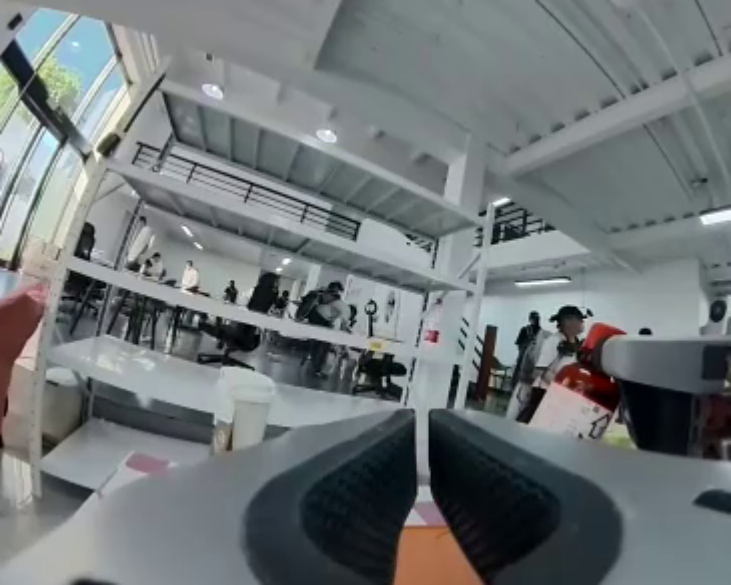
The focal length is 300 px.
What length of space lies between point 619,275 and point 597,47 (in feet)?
13.37

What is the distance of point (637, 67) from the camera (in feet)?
3.58

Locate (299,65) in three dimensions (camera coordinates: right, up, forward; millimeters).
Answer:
(-518, 1571, 1801)

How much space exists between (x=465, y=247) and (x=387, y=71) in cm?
147.1

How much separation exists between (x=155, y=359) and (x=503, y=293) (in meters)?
5.92

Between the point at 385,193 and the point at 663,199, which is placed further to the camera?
the point at 663,199

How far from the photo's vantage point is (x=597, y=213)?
2.84m

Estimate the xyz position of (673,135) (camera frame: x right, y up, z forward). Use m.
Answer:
(2.304, 1.178, 1.387)

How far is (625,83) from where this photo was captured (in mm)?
1242

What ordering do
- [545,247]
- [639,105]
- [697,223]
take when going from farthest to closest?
[545,247], [697,223], [639,105]

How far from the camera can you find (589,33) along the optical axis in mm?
1057

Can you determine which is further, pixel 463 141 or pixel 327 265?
pixel 463 141

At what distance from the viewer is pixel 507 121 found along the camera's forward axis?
2028mm

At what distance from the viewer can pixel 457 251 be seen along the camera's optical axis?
215.5cm

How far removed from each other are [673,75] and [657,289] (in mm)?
3585

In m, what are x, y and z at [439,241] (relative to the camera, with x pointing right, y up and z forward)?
(0.564, 0.392, 2.245)

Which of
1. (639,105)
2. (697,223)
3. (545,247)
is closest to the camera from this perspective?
(639,105)

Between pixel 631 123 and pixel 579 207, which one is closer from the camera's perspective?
pixel 631 123

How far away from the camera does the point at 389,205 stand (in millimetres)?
1845

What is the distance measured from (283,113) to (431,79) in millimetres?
5685

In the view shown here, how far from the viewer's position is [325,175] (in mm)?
1654

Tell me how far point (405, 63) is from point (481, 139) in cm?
94.6

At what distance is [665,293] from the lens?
3.13m
